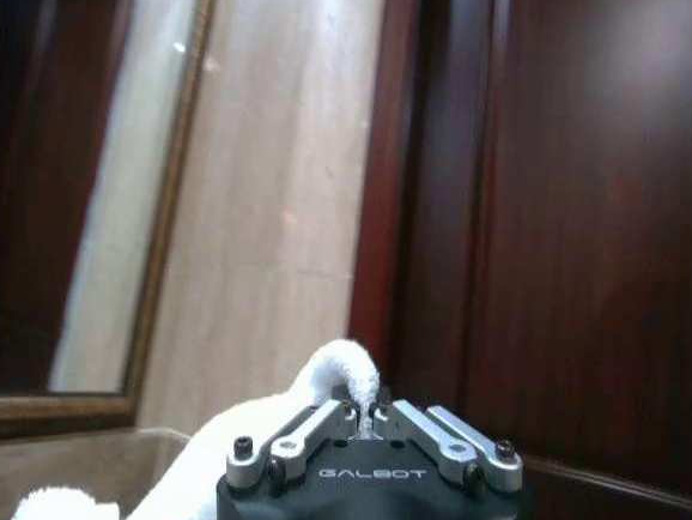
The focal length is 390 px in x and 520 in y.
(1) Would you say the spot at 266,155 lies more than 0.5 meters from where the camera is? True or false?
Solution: True
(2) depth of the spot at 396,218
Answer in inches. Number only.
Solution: 26.9
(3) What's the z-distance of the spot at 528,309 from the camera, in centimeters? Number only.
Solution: 68.2
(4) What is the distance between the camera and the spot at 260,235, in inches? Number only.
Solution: 31.6
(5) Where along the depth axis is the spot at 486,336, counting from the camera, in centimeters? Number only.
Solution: 69.8
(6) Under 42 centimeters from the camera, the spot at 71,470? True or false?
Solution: False
